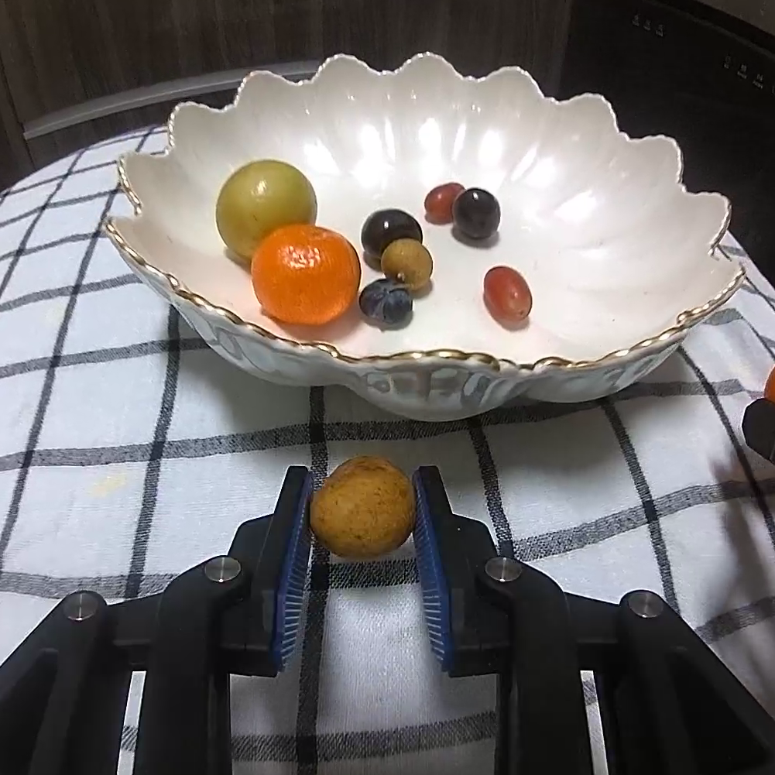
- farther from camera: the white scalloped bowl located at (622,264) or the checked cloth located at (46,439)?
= white scalloped bowl
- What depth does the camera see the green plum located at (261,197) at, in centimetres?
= 19.0
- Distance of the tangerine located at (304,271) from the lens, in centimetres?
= 17.2
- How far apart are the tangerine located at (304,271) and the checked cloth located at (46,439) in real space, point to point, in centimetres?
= 12.8
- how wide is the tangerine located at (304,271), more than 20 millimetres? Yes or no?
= Yes
